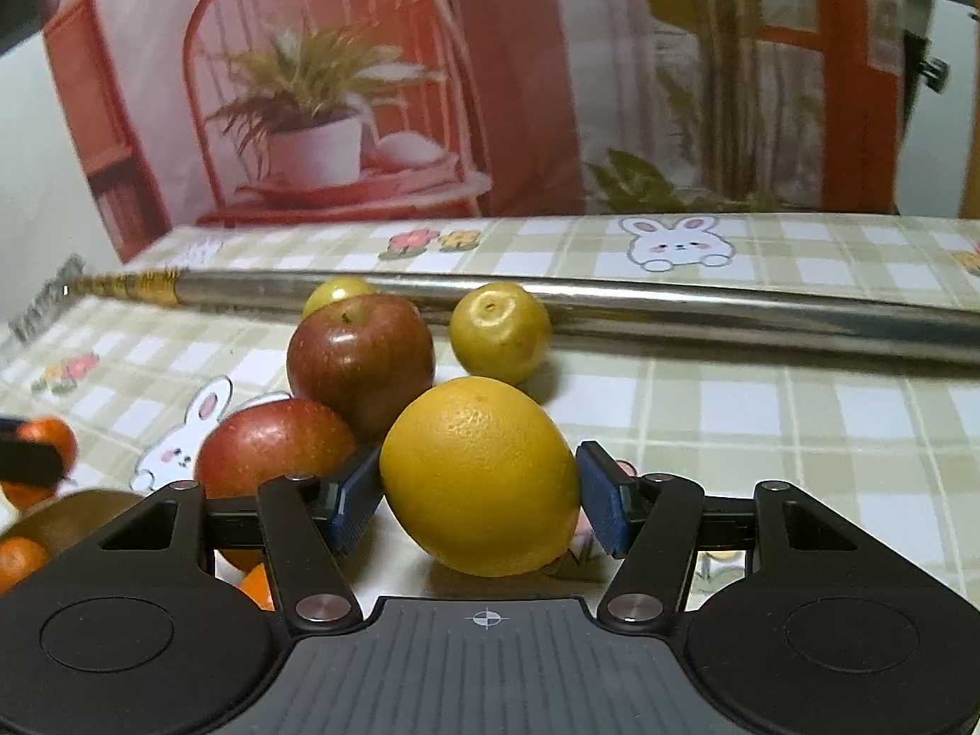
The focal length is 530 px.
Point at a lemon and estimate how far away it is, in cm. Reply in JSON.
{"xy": [478, 471], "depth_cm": 11.9}
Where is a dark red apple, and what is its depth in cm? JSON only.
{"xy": [361, 356], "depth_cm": 21.1}
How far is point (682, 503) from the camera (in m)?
0.09
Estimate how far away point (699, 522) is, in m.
0.08
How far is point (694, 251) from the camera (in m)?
0.33
